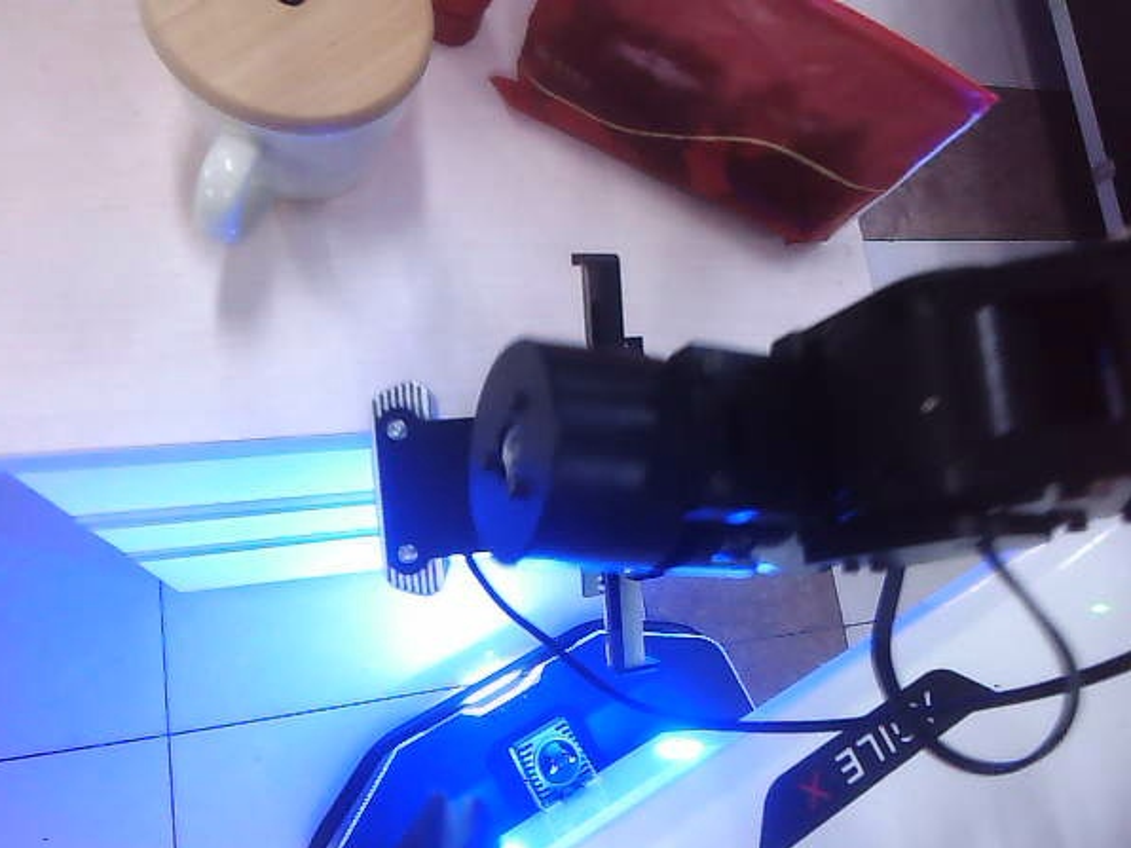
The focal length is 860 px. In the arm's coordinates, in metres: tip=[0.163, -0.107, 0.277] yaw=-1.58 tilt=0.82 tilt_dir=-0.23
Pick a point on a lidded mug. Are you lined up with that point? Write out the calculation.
Lidded mug: pixel (287, 86)
Going straight down, the gripper lands at: (332, 714)
Offset right in the picture ≈ -0.047 m
Offset up in the picture ≈ 0.222 m
Picture right, in the arm's axes = (cos(yaw), sin(yaw)) = (cos(-1.58), sin(-1.58)) = (-0.009, -1.000)
Picture up, in the arm's axes = (-sin(yaw), cos(yaw)) = (1.000, -0.009)
Move = offset right × picture right + offset up × picture up = -0.047 × (-0.009, -1.000) + 0.222 × (1.000, -0.009) = (0.222, 0.045) m
New position = tip + move = (0.163, -0.107) + (0.222, 0.045) = (0.385, -0.062) m
Length of the move = √(0.222² + 0.045²) = 0.227 m
Lined up (within 0.02 m)? 0.227 ≥ 0.02, so no
